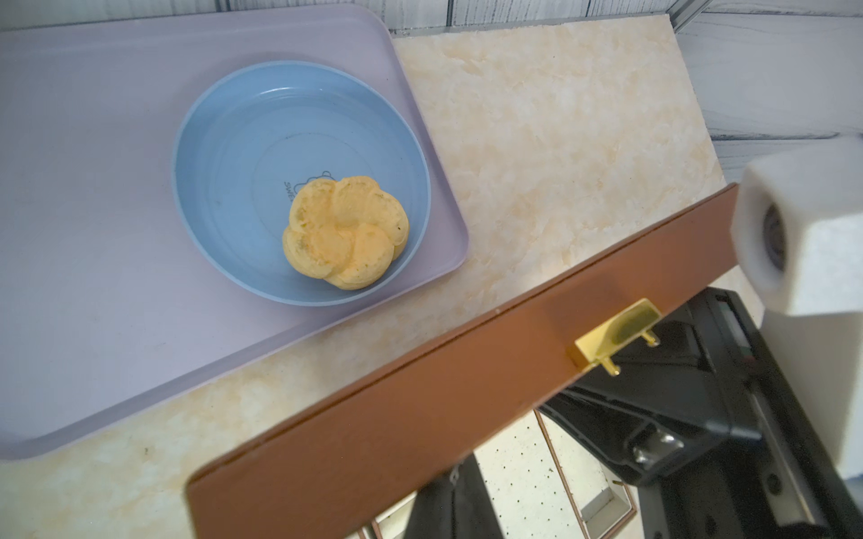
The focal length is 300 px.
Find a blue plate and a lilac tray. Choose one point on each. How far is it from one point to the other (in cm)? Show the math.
Blue plate: pixel (289, 122), depth ≈ 26.7 cm
Lilac tray: pixel (127, 322), depth ≈ 22.1 cm
Gap across the image ≈ 18.7 cm
Depth gap = 26.7 - 22.1 = 4.6 cm
Distance = √(gap across the image² + depth gap²) = √(18.7² + 4.6²) = 19.3 cm
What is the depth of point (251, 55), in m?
0.268
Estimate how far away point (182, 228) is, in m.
0.238
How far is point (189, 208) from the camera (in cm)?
22.3
